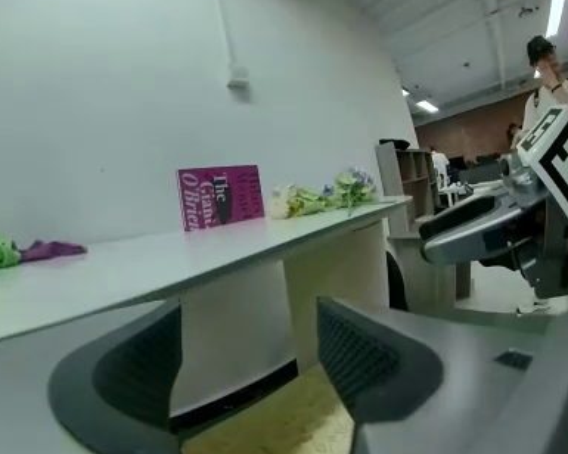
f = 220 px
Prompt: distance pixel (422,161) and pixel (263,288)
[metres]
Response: 1.703m

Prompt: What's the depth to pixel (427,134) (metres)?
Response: 4.632m

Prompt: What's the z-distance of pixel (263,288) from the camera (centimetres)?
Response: 85.2cm

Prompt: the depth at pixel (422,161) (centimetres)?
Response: 171.4cm

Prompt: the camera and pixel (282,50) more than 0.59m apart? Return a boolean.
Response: True

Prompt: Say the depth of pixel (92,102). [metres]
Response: 0.451m

